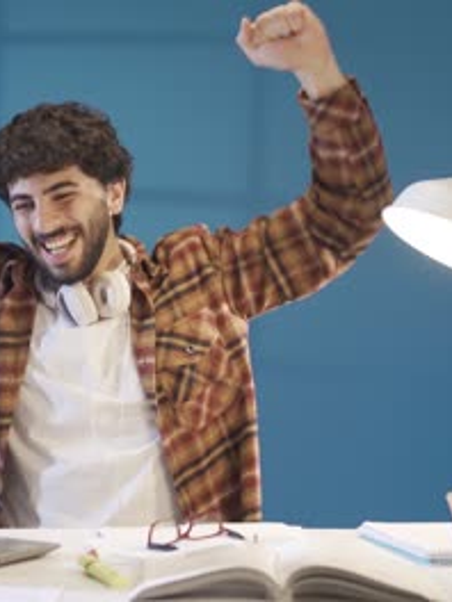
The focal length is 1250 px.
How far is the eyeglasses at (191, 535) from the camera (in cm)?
176.0
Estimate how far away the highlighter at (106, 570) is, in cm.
147.8
